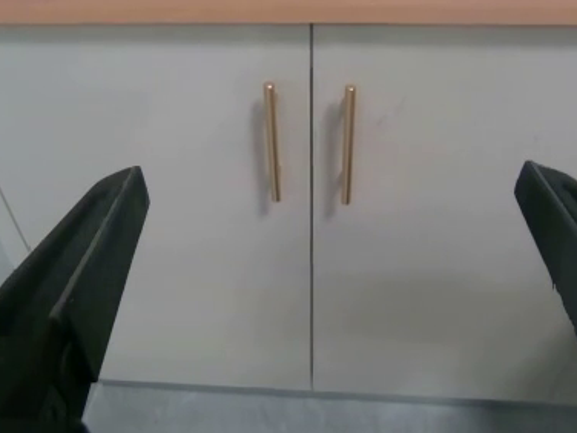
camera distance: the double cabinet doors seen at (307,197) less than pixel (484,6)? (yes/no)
no

